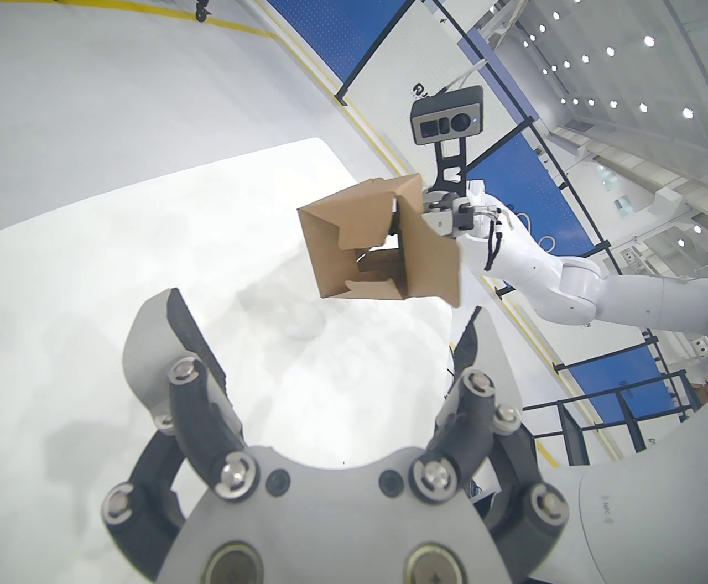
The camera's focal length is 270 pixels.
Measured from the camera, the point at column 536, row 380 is 2.70 meters away.
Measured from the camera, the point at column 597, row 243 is 2.56 meters away.
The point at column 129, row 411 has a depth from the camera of 0.21 meters.
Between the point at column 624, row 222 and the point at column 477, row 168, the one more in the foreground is the point at column 477, row 168.
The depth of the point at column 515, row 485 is 0.07 meters.
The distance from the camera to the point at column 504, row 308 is 3.11 meters.
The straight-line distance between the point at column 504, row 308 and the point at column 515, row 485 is 3.61 meters.
